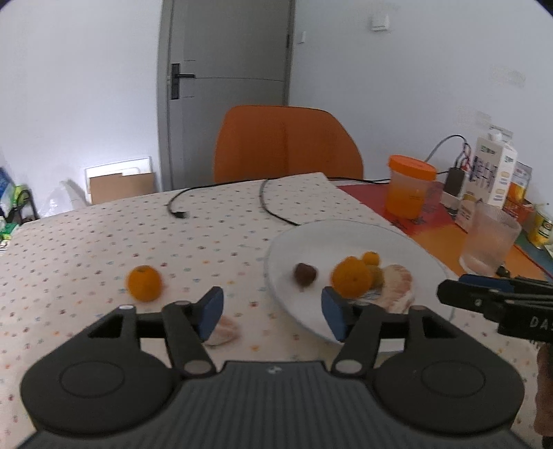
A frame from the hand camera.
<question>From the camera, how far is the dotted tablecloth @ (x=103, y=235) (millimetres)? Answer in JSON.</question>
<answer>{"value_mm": 332}</answer>
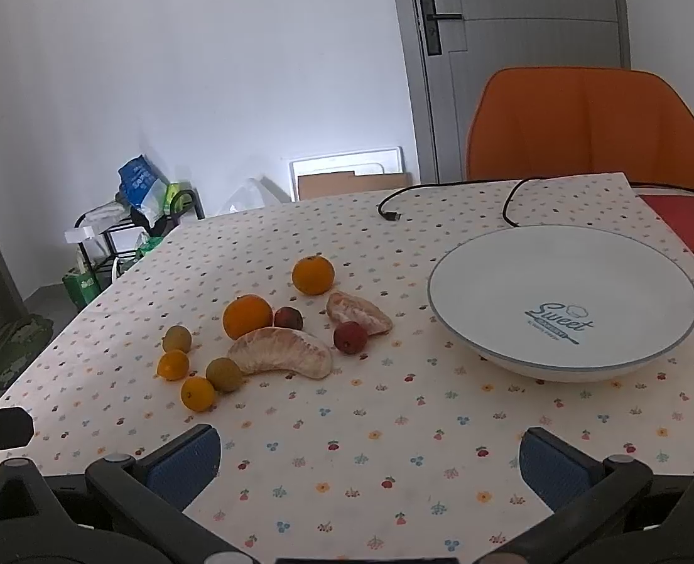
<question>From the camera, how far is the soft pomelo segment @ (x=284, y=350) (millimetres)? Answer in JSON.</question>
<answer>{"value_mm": 347}</answer>
